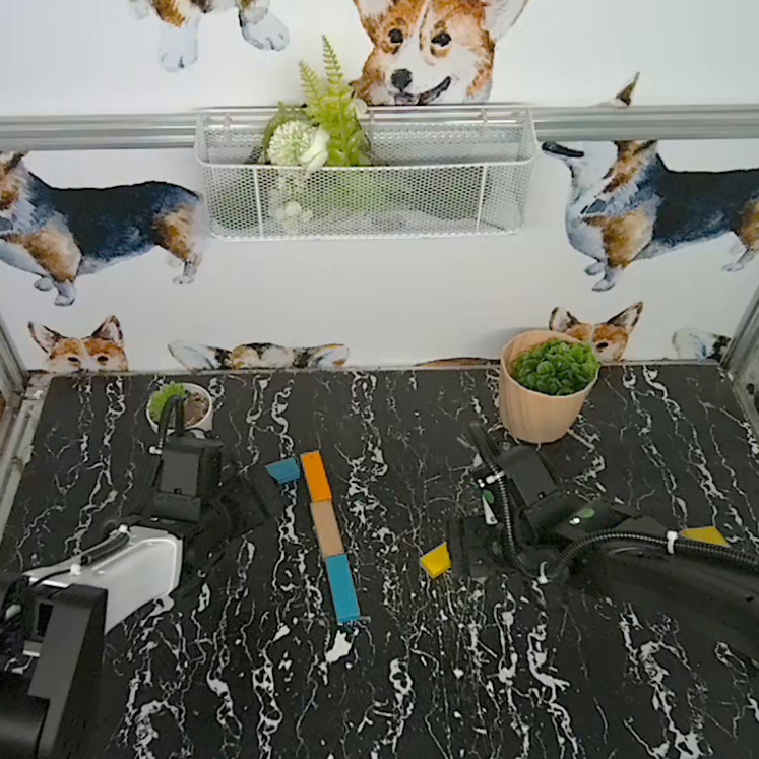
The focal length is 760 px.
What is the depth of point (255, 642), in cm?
94.4
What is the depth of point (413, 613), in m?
0.968
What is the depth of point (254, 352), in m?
1.258
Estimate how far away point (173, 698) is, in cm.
89.9
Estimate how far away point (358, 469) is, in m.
1.118
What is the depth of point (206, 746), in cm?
86.4
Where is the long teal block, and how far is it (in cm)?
(349, 609), 96.2 cm
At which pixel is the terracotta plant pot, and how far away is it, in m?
(546, 379), 1.077 m
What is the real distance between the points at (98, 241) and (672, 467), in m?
0.896
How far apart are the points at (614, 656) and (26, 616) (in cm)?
69.7
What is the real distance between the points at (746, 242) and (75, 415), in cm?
104.8
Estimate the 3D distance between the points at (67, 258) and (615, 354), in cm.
88.6
